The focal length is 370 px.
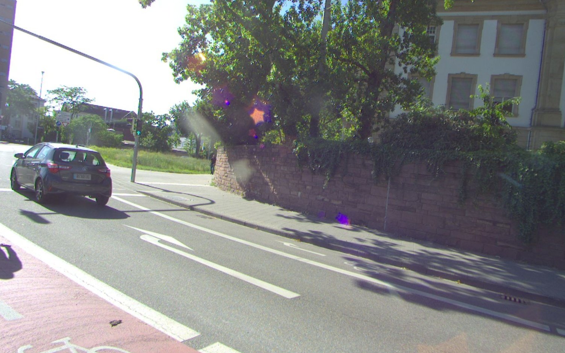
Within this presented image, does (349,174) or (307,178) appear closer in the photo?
(349,174)

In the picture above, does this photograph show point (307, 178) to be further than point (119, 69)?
No

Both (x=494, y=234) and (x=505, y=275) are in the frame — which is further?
(x=494, y=234)

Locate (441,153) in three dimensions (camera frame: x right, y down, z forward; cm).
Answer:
(438, -61, 1023)

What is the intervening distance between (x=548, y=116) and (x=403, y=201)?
21941mm

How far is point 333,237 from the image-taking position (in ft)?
31.5

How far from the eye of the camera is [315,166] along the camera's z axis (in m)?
13.3

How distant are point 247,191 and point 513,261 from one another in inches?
434

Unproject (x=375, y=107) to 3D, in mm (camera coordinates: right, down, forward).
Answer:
(4303, -3074, 17222)

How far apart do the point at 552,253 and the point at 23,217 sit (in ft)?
38.0

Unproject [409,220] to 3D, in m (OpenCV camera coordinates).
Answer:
(3.66, 1.22, 10.73)

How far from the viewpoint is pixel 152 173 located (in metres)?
27.7

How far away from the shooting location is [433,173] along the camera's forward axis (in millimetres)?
10258

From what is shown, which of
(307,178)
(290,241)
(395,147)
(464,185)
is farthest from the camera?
(307,178)

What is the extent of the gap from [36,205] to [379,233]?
359 inches

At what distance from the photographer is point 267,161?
52.1 feet

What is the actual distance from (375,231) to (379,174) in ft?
5.40

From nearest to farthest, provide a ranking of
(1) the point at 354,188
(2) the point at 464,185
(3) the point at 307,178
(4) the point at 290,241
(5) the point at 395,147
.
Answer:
1. (4) the point at 290,241
2. (2) the point at 464,185
3. (5) the point at 395,147
4. (1) the point at 354,188
5. (3) the point at 307,178

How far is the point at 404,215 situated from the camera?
10.8 metres

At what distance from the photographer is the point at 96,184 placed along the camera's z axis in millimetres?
9831

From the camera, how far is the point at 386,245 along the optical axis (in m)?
9.37

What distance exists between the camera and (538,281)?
7.27 m

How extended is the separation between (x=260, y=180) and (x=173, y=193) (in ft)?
12.1
